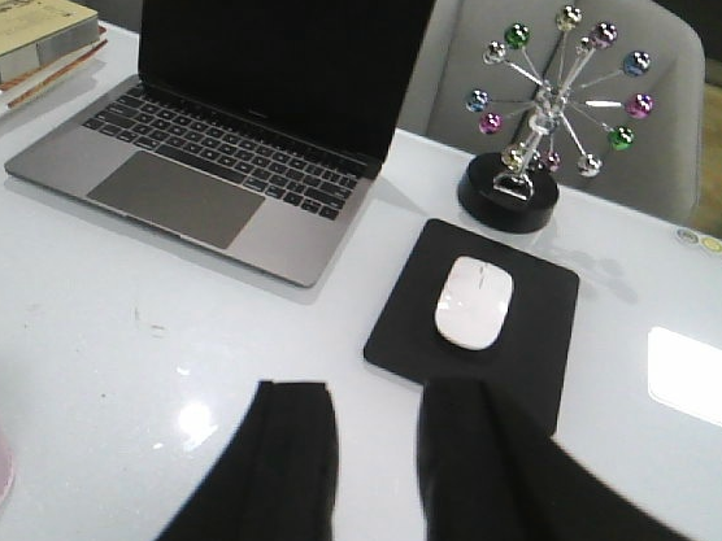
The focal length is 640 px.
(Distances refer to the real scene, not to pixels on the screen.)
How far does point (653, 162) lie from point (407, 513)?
565mm

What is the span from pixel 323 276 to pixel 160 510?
238 mm

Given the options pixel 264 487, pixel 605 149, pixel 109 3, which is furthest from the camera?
pixel 109 3

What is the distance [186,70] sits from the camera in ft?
2.298

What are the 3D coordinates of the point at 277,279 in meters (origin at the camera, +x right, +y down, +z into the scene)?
(-0.073, 0.008, 0.557)

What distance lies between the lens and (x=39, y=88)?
655 millimetres

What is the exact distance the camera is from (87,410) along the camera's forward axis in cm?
44.1

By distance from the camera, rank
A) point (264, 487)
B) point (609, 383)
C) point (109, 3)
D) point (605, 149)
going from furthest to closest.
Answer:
1. point (109, 3)
2. point (605, 149)
3. point (609, 383)
4. point (264, 487)

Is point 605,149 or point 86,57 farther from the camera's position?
point 605,149

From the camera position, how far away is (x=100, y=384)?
1.496 feet

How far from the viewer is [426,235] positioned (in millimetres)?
637

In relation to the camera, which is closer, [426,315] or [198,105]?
[426,315]

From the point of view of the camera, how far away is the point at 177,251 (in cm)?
55.7

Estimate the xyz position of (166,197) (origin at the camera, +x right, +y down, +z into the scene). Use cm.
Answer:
(-17.8, -6.7, 58.7)

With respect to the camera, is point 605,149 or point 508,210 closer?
point 508,210

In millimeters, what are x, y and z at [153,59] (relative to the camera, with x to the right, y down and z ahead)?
(-228, -233, 704)

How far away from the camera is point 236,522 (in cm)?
7.6

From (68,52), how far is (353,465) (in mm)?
520

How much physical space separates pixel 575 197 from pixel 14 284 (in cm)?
57.6

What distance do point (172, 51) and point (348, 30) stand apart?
20.4cm

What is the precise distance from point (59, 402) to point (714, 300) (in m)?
0.607

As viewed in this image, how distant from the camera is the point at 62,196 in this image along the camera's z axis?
57.5cm

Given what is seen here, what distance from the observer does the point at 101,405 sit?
0.445 meters
